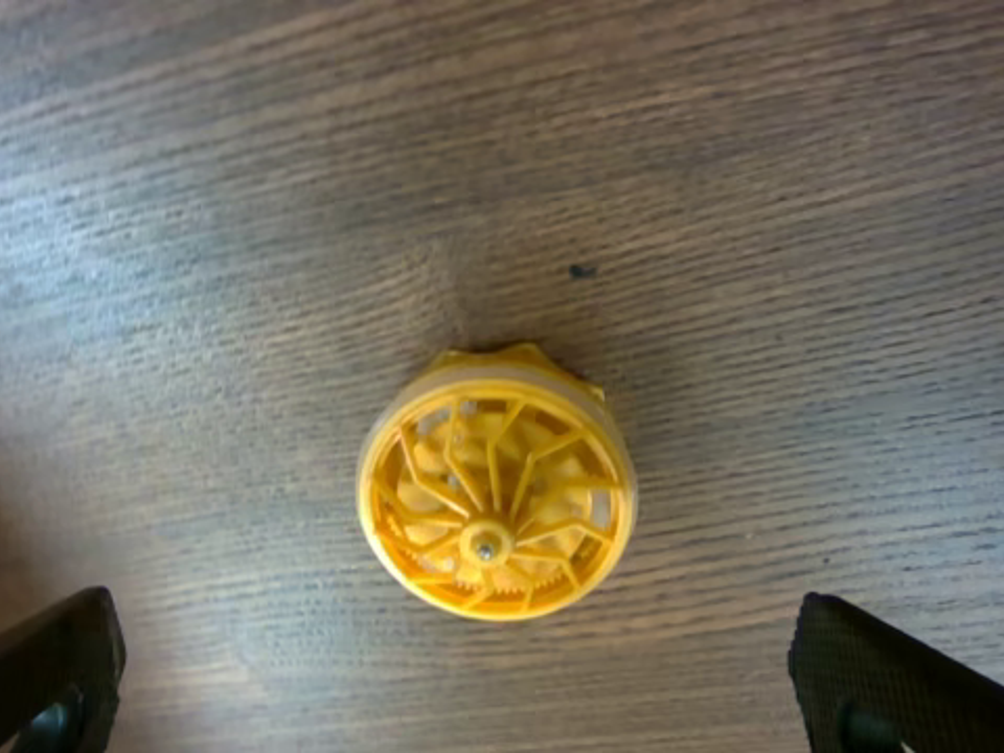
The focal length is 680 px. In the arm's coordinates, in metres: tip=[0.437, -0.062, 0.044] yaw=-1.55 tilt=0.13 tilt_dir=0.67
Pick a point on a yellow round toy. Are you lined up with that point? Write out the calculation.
Yellow round toy: at (494, 471)
Spot straight below the gripper: (471, 545)
Gap right in the image ≈ 0.003 m
Gap up in the image ≈ 0.011 m
Image right, in the arm's axes = (cos(yaw), sin(yaw)) = (cos(-1.55), sin(-1.55)) = (0.021, -1.000)
Image up, in the arm's axes = (-sin(yaw), cos(yaw)) = (1.000, 0.021)
Move = gap right × image right + gap up × image up = 0.003 × (0.021, -1.000) + 0.011 × (1.000, 0.021) = (0.011, -0.003) m
New position = tip + move = (0.437, -0.062) + (0.011, -0.003) = (0.448, -0.065) m
Distance to move = √(0.011² + (-0.003)²) = 0.011 m
Lined up (within 0.02 m)? 0.011 < 0.02, so yes
